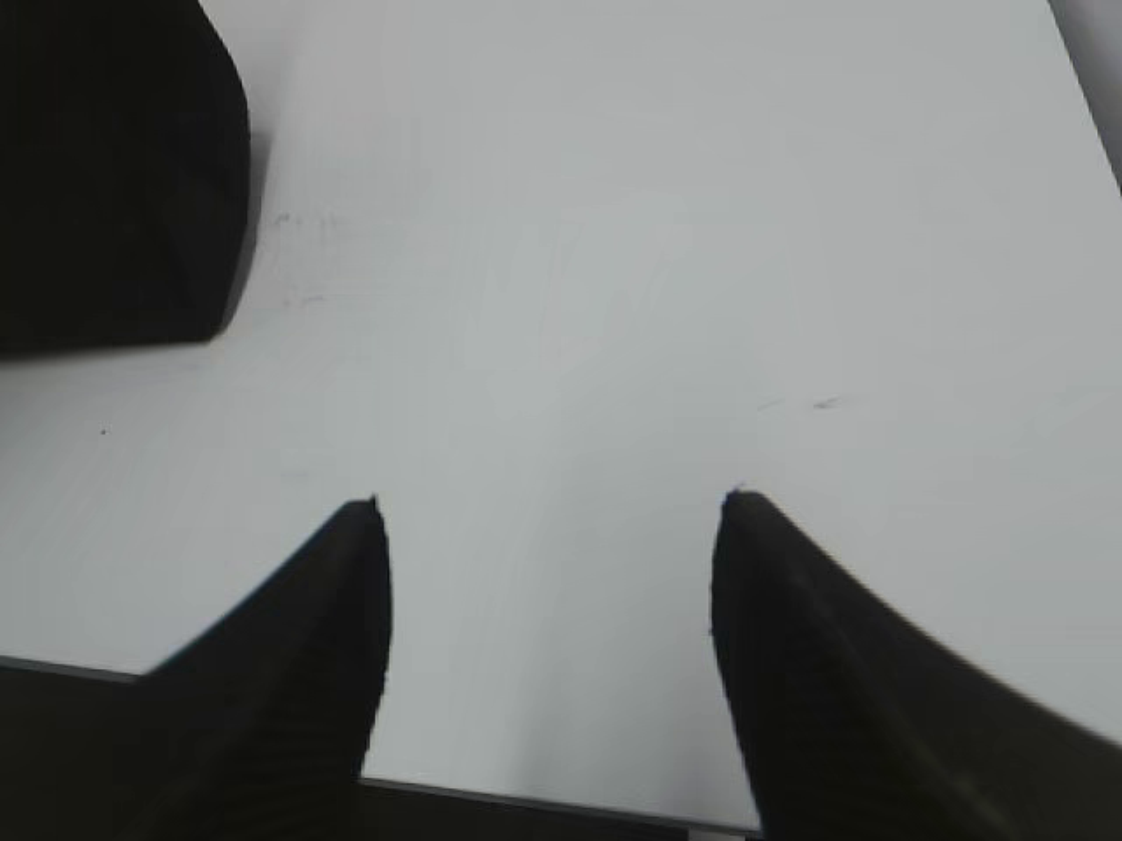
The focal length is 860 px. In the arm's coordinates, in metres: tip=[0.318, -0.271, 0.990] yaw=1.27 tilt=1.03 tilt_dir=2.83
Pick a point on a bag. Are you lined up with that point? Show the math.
Bag: pixel (106, 176)
Spot straight below the gripper: (539, 827)
Gap right in the image ≈ -0.176 m
Gap up in the image ≈ 0.227 m
Image right, in the arm's axes = (cos(yaw), sin(yaw)) = (cos(1.27), sin(1.27)) = (0.296, 0.955)
Image up, in the arm's axes = (-sin(yaw), cos(yaw)) = (-0.955, 0.296)
Move = gap right × image right + gap up × image up = -0.176 × (0.296, 0.955) + 0.227 × (-0.955, 0.296) = (-0.269, -0.101) m
Goal = tip + move = (0.318, -0.271) + (-0.269, -0.101) = (0.049, -0.372) m
Distance to move = √((-0.269)² + (-0.101)²) = 0.287 m
Lined up (within 0.02 m)? 0.287 ≥ 0.02, so no
